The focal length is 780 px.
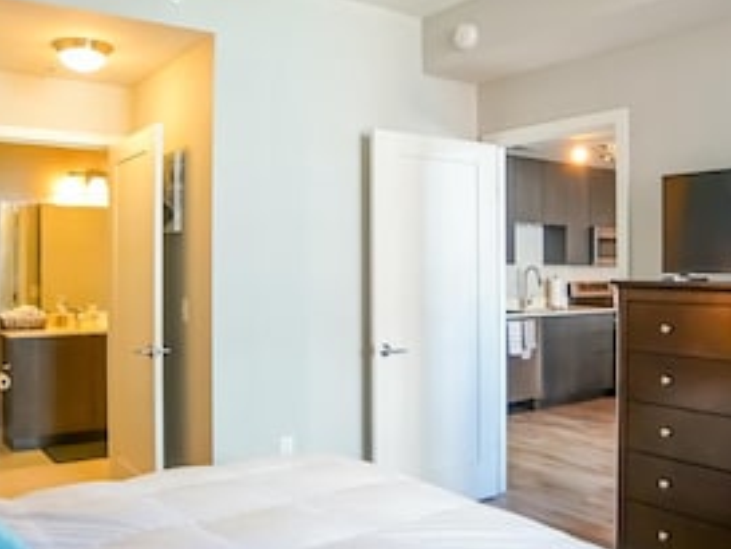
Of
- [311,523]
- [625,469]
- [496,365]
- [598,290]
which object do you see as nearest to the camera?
[311,523]

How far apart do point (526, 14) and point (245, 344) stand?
211 cm

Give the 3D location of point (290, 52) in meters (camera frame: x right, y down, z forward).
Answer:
(-0.37, -1.12, 3.99)

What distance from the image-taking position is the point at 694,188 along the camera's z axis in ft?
10.7

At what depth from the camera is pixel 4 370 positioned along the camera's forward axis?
5925 mm

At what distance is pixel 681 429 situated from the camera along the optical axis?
308cm

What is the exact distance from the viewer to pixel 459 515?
6.70 feet

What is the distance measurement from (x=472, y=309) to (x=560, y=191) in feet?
12.5

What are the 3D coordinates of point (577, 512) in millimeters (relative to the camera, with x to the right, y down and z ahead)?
(1161, 1308, 4175)

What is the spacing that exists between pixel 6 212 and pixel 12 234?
6.9 inches

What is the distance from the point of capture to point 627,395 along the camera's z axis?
10.8 feet

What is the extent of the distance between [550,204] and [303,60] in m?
4.34

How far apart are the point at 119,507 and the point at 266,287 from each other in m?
1.89

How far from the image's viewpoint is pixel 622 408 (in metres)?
3.32

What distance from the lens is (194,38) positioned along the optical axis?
151 inches

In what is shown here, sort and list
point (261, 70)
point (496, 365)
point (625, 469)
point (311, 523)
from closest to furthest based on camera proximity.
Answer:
point (311, 523) < point (625, 469) < point (261, 70) < point (496, 365)

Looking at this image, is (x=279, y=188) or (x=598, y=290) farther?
(x=598, y=290)

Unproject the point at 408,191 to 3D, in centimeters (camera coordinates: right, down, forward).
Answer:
(24, -45, 426)

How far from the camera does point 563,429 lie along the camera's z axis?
6.37 metres

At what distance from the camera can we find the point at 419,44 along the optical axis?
447 centimetres

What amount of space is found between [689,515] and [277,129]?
2.59 metres

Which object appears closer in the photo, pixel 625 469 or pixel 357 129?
pixel 625 469

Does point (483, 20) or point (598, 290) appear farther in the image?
point (598, 290)
